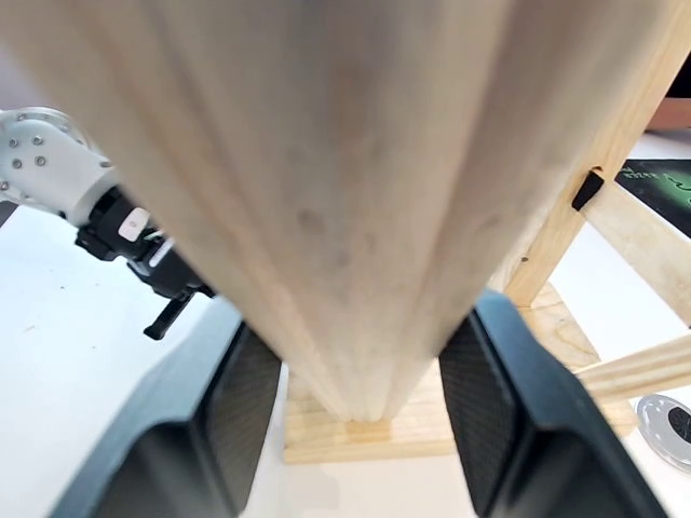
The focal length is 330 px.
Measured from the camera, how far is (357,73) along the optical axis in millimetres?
37

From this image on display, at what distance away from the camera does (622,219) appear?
7.15 inches

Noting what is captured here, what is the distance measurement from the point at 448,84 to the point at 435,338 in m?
0.051

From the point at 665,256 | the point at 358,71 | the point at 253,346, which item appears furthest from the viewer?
the point at 665,256

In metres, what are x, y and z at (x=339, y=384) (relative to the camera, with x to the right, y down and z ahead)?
(-0.003, 0.030, 0.090)

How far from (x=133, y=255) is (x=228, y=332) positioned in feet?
0.557

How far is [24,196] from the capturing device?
18.6 cm

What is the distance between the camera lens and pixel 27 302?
0.268m

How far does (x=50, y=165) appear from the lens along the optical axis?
18.2cm

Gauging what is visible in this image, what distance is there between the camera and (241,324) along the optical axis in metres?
0.067

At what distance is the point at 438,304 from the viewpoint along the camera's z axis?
6.4 centimetres

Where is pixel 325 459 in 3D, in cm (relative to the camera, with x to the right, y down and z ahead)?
(-1.6, 11.3, 20.1)

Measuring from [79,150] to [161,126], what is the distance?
202 mm

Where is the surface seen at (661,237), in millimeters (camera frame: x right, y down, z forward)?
(155, -18, 163)

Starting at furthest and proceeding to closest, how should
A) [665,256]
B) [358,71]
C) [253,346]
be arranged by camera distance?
[665,256] > [253,346] > [358,71]

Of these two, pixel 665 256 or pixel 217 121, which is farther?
pixel 665 256

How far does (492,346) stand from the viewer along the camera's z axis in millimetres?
62

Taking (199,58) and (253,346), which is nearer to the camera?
(199,58)

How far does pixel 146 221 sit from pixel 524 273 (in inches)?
10.29

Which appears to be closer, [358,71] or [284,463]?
[358,71]

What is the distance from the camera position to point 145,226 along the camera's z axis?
0.643 feet

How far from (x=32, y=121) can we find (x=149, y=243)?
89 mm
